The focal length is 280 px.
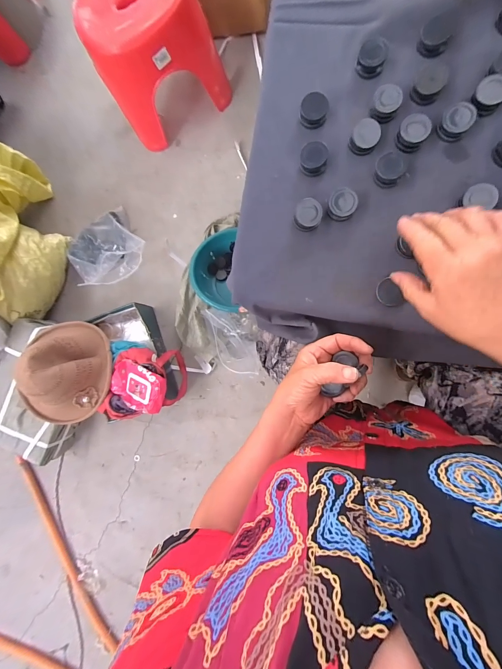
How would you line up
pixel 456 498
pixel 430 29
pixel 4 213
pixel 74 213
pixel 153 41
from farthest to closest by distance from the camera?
pixel 74 213, pixel 4 213, pixel 153 41, pixel 430 29, pixel 456 498

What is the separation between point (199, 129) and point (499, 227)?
97.0 centimetres

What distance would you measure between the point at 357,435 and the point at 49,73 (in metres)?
1.57

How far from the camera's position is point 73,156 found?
107.5 cm

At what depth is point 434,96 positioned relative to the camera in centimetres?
33.7

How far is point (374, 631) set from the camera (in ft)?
0.49

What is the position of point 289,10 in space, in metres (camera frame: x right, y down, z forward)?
(0.050, -0.423, 0.367)

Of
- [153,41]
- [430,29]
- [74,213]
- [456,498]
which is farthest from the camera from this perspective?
[74,213]

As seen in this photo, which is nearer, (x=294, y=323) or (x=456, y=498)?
(x=456, y=498)

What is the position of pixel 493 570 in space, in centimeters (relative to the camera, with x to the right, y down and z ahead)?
(14.4, 14.1, 16.9)

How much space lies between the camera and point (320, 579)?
188 mm

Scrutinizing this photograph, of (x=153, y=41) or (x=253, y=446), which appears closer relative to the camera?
(x=253, y=446)

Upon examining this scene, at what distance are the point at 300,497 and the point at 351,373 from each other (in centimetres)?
13.0

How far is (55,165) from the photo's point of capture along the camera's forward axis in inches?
40.97

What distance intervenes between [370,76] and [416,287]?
28.5 cm

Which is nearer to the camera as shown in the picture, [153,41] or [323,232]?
[323,232]

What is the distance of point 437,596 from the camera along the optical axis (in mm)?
162

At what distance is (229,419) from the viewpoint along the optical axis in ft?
2.77

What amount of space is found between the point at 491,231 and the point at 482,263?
0.125 feet

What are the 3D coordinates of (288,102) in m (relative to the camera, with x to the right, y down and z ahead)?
(0.049, -0.303, 0.368)

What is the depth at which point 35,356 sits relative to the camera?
67.8cm

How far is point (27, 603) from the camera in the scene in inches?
35.85

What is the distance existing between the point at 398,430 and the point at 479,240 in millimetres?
225
